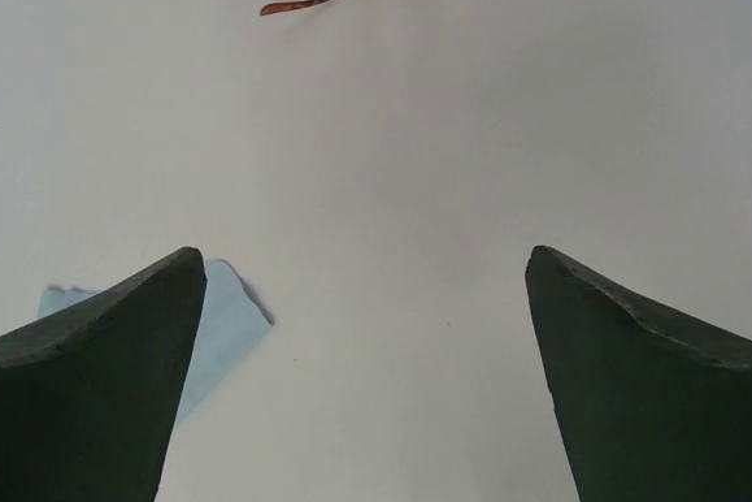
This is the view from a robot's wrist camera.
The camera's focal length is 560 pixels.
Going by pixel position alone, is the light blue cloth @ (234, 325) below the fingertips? yes
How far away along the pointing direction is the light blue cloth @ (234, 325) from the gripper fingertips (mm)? 74
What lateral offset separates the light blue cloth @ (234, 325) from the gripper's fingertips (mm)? left: 83
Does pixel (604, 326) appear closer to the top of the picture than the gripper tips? no
